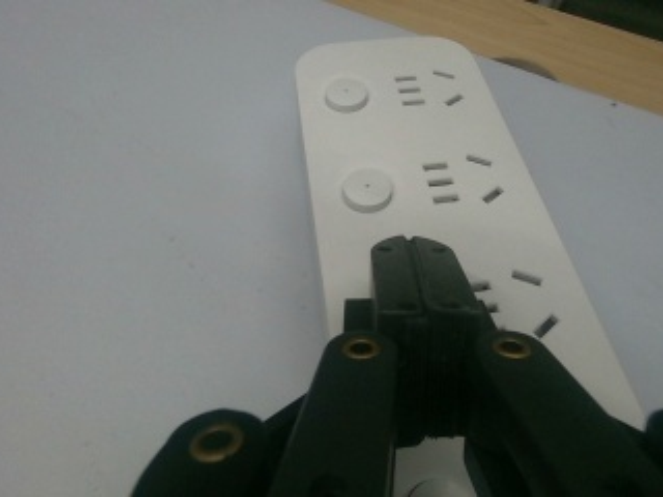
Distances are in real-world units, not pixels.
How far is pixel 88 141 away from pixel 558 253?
180 mm

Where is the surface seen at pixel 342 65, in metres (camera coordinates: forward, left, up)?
(0.162, -0.004, 0.066)

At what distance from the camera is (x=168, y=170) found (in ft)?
0.586

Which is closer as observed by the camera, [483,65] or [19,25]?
[483,65]

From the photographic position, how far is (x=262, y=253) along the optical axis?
0.157 meters

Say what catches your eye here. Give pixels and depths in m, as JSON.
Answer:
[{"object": "power strip", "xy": [417, 164], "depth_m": 0.137}]

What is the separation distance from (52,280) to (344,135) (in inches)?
4.25

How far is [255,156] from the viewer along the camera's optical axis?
18.2 cm

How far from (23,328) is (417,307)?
0.432 feet

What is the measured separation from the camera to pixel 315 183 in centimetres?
13.4

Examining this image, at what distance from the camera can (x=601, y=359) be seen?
0.104m

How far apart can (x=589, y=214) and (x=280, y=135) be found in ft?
0.411

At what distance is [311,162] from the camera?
0.454ft

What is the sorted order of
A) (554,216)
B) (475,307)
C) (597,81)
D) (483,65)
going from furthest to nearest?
(597,81) > (483,65) > (554,216) > (475,307)

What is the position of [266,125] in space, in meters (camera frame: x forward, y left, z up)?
(0.190, 0.027, 0.052)

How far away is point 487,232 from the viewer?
0.406ft

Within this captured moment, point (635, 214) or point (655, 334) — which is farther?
point (635, 214)

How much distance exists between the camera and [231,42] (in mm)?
222
